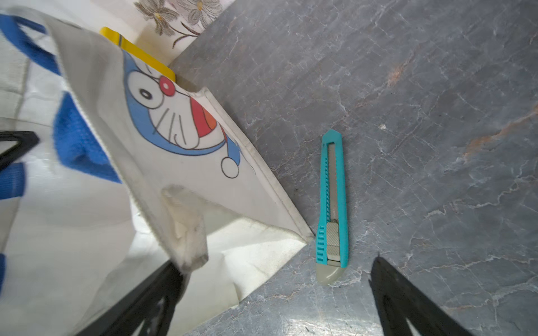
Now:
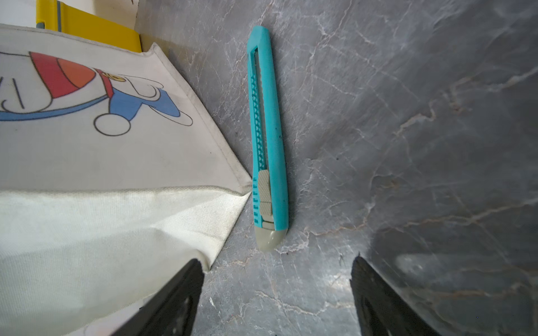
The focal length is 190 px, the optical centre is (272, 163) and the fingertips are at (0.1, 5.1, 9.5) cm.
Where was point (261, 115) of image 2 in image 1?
[330, 184]
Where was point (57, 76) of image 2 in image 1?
[200, 117]
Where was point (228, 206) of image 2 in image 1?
[286, 249]
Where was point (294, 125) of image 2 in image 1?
[354, 196]
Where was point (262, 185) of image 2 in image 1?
[331, 233]
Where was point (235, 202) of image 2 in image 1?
[293, 246]
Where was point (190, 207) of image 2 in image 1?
[259, 242]
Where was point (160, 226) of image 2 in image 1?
[227, 253]
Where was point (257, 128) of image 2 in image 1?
[327, 192]
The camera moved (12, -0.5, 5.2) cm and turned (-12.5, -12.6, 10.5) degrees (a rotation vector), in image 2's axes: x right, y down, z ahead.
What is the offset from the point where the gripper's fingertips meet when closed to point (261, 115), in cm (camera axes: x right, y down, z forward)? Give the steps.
Match in image 1: (330, 184)
Lens distortion: small
Corrected for the turn = (330, 184) rotated by (12.5, 12.6, -10.5) degrees = (380, 126)
Disparity in x = 380 - 261 = 119 px
Pixels from centre = 380 - 272 = 108 px
Depth = (focal length * move right - pixels from centre * move ahead) / disparity = (190 * 12 - 108 * 5.2) / 119 = (2280 - 561.6) / 119 = 1718.4 / 119 = 14.4 cm
Right of the camera ≈ -0.8 cm
Down from the camera ≈ -3.4 cm
From the fingertips = (right, down, depth) - fingertips = (-0.8, -3.4, 14.4) - (0.1, 5.1, 9.5) = (-0.9, -8.5, 4.9) cm
Is that point where the fingertips would close? no
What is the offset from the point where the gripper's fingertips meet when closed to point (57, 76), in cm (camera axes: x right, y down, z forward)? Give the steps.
Match in image 1: (200, 117)
Lens distortion: small
Corrected for the turn = (200, 117) rotated by (12.5, 12.6, -10.5) degrees = (230, 85)
Disparity in x = 230 - 57 = 173 px
Pixels from centre = 230 - 272 = -42 px
Depth = (focal length * move right - pixels from centre * move ahead) / disparity = (190 * 12 - (-42) * 5.2) / 173 = (2280 - (-218.4)) / 173 = 2498.4 / 173 = 14.4 cm
Right of the camera ≈ -16.5 cm
Down from the camera ≈ -6.2 cm
From the fingertips = (right, down, depth) - fingertips = (-16.5, -6.2, 14.4) - (0.1, 5.1, 9.5) = (-16.6, -11.3, 4.9) cm
Is that point where the fingertips would close? no
